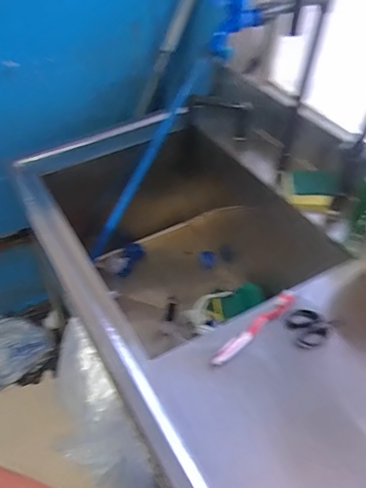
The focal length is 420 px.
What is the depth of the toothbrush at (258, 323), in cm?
66.4
